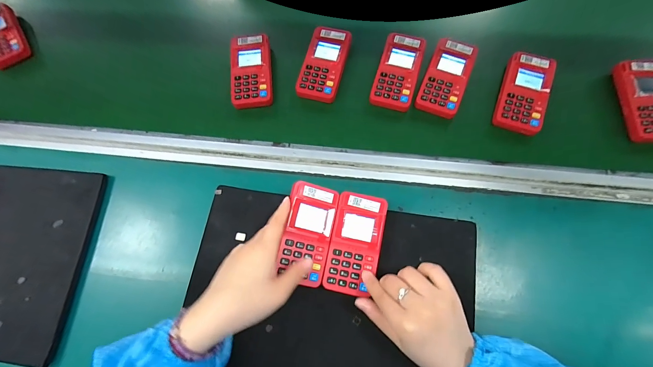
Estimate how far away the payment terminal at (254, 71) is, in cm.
46.4
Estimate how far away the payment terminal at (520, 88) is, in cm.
43.2
